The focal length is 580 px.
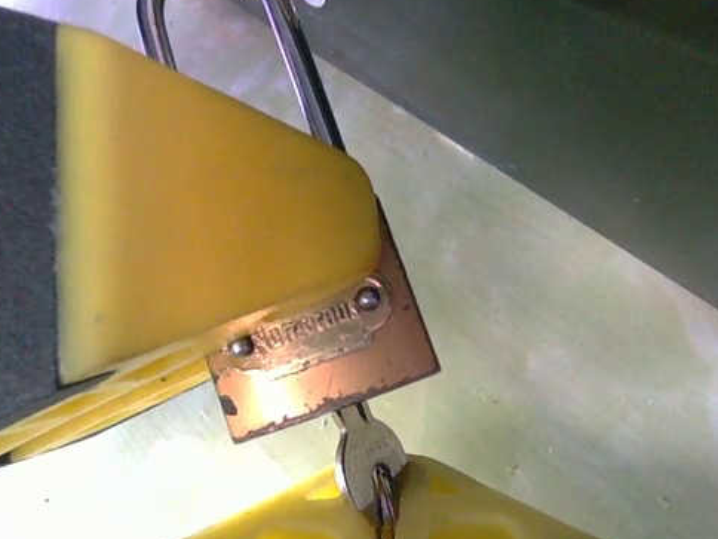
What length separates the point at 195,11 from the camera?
0.655 ft

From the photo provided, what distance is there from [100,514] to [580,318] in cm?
12.6

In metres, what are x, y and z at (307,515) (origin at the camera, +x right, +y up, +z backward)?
(-0.006, -0.031, -0.073)

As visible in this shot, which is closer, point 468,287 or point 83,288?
point 83,288

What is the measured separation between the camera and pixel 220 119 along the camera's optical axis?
63 millimetres

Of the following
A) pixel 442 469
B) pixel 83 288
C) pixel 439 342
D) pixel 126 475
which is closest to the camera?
pixel 83 288

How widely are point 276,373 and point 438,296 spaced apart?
0.06 m

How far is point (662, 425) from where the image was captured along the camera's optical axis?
0.10 m

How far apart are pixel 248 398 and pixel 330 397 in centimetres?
1.1

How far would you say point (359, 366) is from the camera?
75 mm

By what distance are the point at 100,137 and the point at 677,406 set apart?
9.4 cm

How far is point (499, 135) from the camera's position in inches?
4.17

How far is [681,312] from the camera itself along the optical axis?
0.10 meters

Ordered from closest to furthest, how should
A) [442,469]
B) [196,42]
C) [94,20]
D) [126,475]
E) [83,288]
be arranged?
[83,288], [442,469], [126,475], [196,42], [94,20]

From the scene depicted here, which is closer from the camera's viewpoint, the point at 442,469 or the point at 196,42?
the point at 442,469

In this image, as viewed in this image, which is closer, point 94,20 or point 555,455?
point 555,455

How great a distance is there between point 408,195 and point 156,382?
0.248 feet

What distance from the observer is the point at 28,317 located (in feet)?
0.17

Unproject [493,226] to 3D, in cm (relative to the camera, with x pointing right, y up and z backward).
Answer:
(2.8, 0.9, -12.1)

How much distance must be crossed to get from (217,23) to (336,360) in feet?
0.51

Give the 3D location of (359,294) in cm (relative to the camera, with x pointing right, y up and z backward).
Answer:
(0.0, -0.3, -7.4)

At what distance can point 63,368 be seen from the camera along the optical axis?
5.1 cm

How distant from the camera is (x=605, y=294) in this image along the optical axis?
106 mm
